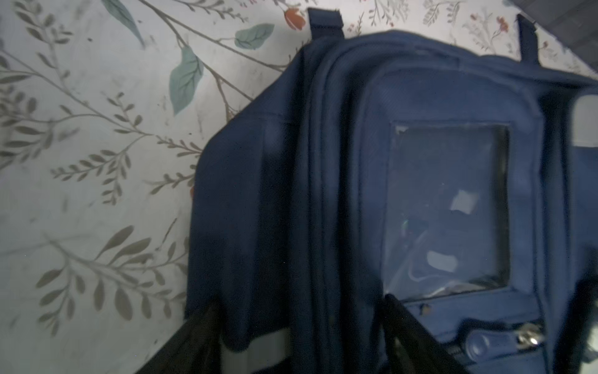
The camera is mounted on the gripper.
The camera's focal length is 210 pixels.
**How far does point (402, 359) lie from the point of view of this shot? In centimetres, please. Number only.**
7.7

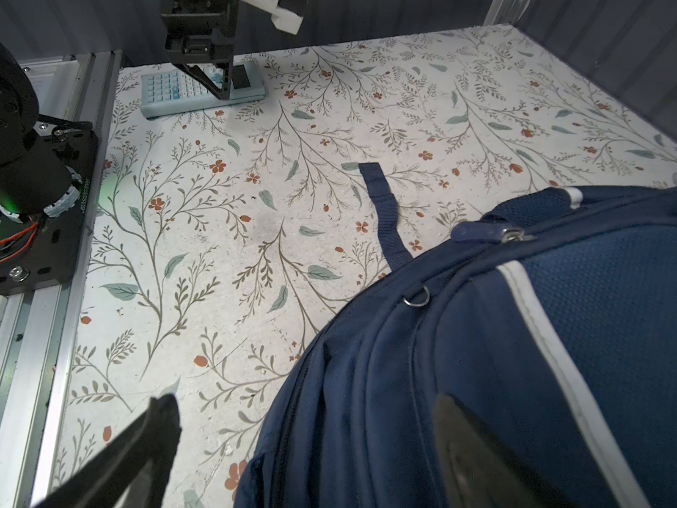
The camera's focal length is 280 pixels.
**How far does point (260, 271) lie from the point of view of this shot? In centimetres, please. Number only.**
25.7

